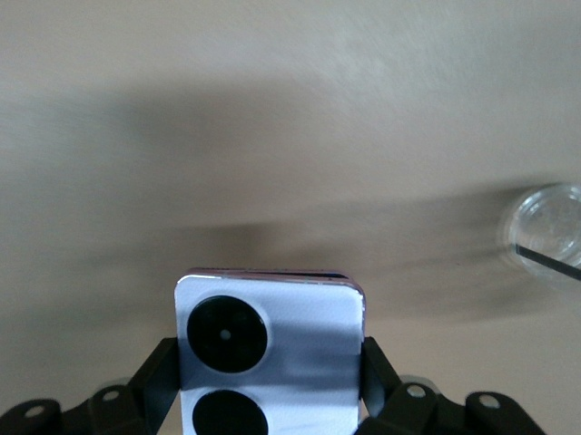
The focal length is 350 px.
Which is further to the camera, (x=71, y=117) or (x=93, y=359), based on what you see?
(x=93, y=359)

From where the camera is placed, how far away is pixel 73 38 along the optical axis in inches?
7.09

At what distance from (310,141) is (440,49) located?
8.6 centimetres

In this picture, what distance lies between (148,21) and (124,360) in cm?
22.0

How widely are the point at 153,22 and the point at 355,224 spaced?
15.8 cm

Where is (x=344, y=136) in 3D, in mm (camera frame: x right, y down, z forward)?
(30, -48, 202)

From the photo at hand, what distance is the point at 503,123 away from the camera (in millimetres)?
203

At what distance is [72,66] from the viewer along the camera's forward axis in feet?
0.605

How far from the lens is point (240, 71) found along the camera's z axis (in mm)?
188

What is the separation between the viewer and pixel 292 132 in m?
0.200

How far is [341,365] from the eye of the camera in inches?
5.13

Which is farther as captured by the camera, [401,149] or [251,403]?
[401,149]

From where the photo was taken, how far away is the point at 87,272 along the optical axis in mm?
225

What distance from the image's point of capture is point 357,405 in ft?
0.433

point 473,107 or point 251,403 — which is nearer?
point 251,403

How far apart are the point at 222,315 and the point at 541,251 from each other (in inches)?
8.54

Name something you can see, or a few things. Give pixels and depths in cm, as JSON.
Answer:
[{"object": "black straw", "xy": [550, 261], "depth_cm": 20.8}, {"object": "phone", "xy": [272, 336], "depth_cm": 13.1}]

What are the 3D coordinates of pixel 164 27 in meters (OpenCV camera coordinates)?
(-0.066, -0.099, 0.180)
